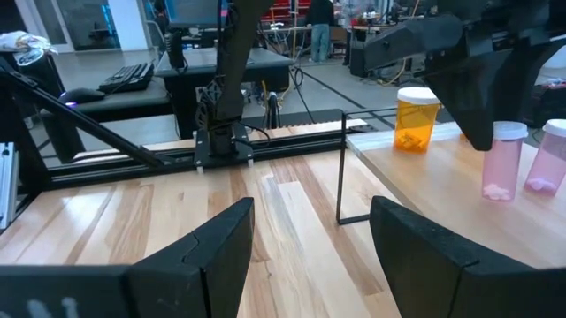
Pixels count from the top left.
Distance from the fingertips to the white cap at column 509, row 131: 190 millimeters.
To be level with the pink bottle at column 501, row 158, the gripper must still advance 115 millimeters.
Laterally, the pink bottle at column 501, row 158 lies away from the gripper tips by 159 millimeters to the right.
